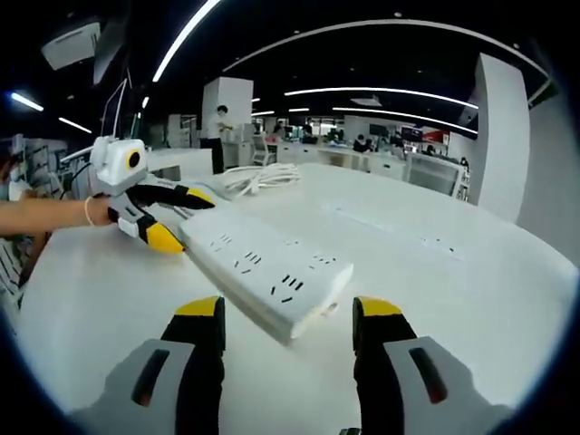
Operator: What's the distance to the spot at pixel (x=141, y=276) from the camera position? Tell me briefly.
Robot: Looks like 0.169 m.
Operator: Need the farther of the spot at pixel (x=430, y=91) and the spot at pixel (x=149, y=271) from the camera. Tell me briefly.
Robot: Farther: the spot at pixel (x=430, y=91)
Operator: Along the viewing direction, how far away is the spot at pixel (x=314, y=364)? Tell me briefly.
Robot: Maybe 0.106 m.
Operator: How far is the spot at pixel (x=214, y=246) from the spot at pixel (x=430, y=91)? Answer in a sentence.
Robot: I get 4.956 m.
Operator: Tell which is farther away: the spot at pixel (x=243, y=304) or the spot at pixel (x=178, y=191). Answer in a sentence.
Robot: The spot at pixel (x=178, y=191) is deeper.
Operator: Find the distance between the spot at pixel (x=214, y=246) and the camera. Answer in a sentence.
Robot: The depth is 0.195 m.
